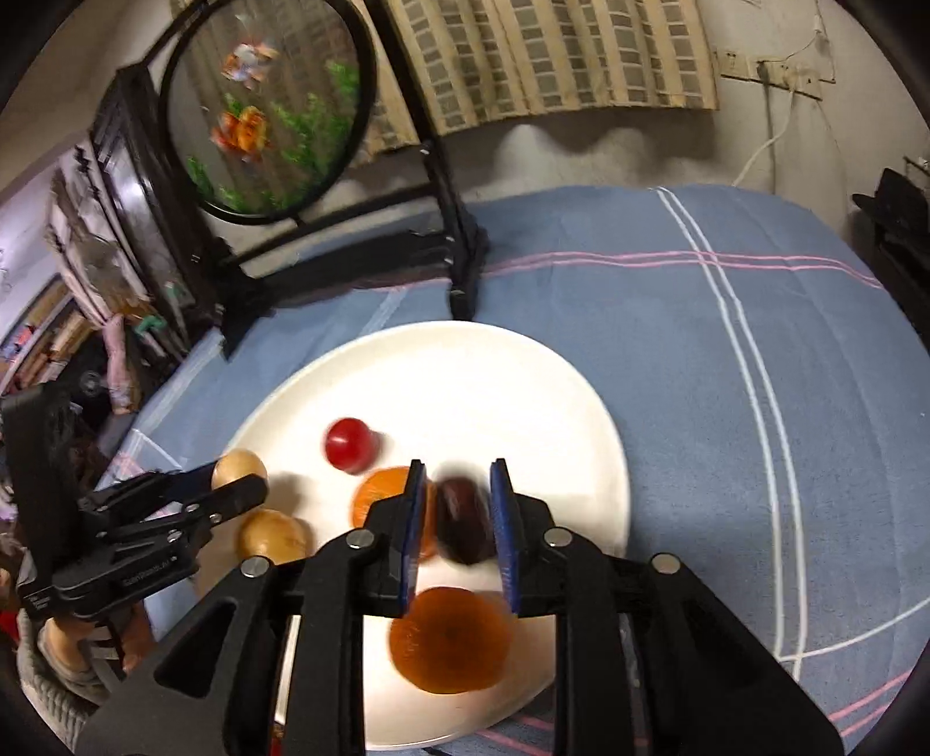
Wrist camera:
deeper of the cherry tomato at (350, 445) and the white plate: the white plate
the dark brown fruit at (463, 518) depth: 13 centimeters
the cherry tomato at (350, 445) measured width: 3 centimeters
